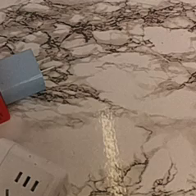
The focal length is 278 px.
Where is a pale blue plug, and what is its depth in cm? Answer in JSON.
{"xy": [17, 75], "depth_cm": 24.6}
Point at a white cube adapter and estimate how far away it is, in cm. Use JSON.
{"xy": [14, 188], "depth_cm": 17.7}
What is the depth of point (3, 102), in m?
0.23
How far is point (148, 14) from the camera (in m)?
0.31
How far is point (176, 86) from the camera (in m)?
0.27
